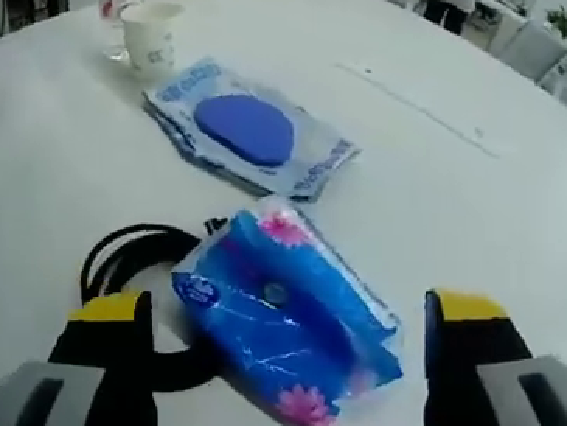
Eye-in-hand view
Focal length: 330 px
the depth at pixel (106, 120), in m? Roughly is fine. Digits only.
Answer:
0.30
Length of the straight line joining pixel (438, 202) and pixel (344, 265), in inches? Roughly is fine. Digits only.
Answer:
7
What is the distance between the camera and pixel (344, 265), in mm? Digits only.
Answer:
202
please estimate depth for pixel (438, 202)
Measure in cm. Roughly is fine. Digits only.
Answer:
32
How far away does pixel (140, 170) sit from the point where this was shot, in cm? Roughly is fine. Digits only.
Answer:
27
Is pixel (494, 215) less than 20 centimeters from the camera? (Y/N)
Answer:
N.
